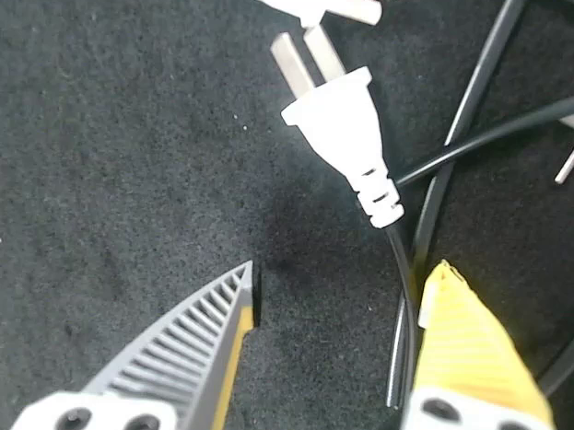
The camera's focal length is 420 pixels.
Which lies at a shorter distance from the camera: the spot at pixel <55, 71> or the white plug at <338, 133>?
white plug at <338, 133>

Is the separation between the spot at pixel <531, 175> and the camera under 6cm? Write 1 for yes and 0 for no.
0

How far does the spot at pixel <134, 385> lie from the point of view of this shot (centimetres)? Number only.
8.0

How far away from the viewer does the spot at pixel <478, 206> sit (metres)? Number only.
0.118

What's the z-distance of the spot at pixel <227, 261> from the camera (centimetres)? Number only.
13.2

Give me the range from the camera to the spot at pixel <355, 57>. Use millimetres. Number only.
115

